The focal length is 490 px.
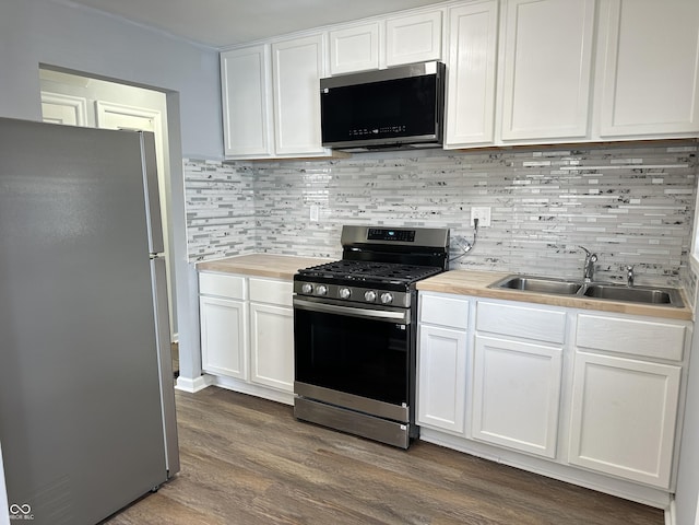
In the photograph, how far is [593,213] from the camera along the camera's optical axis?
99.3 inches

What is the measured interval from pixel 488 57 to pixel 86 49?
2076 mm

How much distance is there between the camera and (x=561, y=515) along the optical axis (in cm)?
205

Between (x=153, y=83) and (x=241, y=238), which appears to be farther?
(x=241, y=238)

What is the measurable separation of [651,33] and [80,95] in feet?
12.0

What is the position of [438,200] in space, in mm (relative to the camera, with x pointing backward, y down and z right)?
(-2961, -376, 542)

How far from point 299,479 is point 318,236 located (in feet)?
5.48

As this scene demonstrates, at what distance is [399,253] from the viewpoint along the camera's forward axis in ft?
9.92

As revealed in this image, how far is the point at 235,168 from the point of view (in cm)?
354

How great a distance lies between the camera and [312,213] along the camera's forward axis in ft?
11.3

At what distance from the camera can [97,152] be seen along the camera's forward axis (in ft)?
6.14

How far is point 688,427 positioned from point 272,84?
2791mm

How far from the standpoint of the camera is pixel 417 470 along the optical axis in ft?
7.82

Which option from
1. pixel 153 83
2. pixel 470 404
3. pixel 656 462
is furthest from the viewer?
pixel 153 83

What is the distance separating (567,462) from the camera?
222 cm

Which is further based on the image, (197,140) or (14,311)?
(197,140)

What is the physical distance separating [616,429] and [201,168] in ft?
9.19

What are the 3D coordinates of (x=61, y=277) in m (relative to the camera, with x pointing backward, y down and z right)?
(-1.78, 0.05, -1.05)

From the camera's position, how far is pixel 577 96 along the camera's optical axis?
223cm

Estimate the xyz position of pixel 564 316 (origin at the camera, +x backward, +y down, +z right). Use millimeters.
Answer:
(-2139, 238, 944)

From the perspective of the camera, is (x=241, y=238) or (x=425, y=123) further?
(x=241, y=238)

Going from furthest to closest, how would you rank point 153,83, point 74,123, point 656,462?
1. point 74,123
2. point 153,83
3. point 656,462

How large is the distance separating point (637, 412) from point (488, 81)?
1658mm
